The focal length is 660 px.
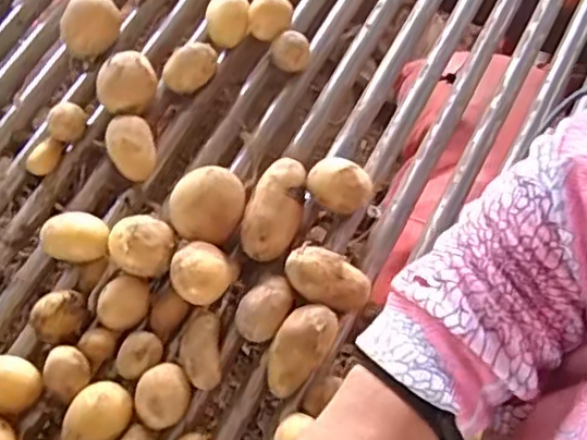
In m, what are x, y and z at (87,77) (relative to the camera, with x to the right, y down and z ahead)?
(-0.172, -0.118, 0.542)

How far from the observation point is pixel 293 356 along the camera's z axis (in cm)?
43.2

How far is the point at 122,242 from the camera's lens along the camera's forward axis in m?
0.441

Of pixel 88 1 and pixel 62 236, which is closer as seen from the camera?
pixel 62 236

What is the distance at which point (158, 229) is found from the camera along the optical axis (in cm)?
45.8

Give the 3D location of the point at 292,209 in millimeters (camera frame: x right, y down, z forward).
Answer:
(-1, -8, 473)

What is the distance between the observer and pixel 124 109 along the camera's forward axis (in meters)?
0.512

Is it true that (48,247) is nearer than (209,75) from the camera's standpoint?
Yes

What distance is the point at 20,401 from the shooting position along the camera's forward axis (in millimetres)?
426

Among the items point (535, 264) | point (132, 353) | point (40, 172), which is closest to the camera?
point (535, 264)

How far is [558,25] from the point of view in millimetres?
616

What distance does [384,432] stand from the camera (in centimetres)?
29.0

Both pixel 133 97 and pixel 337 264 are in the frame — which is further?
pixel 133 97

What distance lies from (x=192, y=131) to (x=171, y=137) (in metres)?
0.018

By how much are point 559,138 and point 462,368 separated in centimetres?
11.4

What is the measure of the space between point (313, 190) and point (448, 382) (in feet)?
0.722

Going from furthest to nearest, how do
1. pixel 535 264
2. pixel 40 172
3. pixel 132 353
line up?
pixel 40 172 > pixel 132 353 > pixel 535 264

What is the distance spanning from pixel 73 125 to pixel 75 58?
7.9 cm

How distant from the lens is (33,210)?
19.89 inches

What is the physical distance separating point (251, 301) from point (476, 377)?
18.9 centimetres

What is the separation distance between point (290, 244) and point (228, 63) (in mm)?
175

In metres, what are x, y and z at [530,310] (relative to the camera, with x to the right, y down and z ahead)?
(0.104, 0.040, 0.293)

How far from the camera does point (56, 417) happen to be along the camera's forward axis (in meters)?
0.449
